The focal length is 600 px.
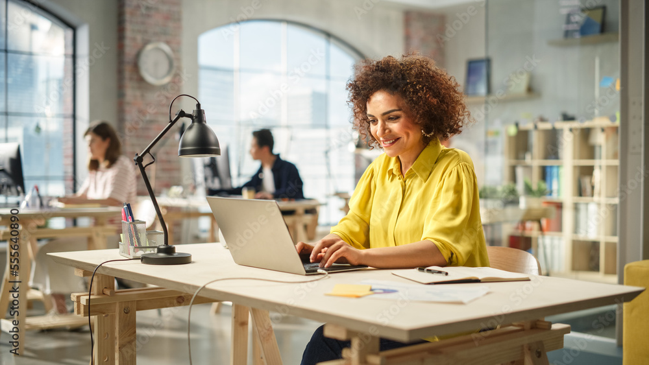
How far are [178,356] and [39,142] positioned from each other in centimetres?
397

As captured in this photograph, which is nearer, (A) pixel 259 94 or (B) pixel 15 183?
(B) pixel 15 183

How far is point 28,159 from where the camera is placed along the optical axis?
244 inches

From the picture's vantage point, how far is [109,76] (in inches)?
253

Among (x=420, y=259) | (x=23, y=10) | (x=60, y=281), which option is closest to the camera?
(x=420, y=259)

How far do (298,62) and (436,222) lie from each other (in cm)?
687

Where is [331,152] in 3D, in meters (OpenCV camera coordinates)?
(0.10, -0.43, 8.69)

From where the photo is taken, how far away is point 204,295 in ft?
4.51

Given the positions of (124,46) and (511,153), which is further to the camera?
(124,46)

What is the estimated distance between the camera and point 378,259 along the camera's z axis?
1611 millimetres

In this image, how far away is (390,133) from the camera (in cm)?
188

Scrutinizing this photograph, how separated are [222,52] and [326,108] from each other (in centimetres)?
176

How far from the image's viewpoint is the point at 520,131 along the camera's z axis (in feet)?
13.6

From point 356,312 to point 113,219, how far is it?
5676mm

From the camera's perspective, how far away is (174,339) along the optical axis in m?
3.63

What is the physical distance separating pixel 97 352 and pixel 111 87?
16.5 feet

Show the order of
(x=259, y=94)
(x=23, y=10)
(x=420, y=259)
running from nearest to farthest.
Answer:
(x=420, y=259), (x=23, y=10), (x=259, y=94)

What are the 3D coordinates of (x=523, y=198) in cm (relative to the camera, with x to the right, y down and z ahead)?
(137, 11, 414)

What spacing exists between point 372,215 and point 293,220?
121 inches

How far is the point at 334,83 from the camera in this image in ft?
28.6

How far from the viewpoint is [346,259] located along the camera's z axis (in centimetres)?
165

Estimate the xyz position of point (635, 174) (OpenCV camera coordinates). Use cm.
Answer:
(167, -4, 323)

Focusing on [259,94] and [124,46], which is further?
[259,94]
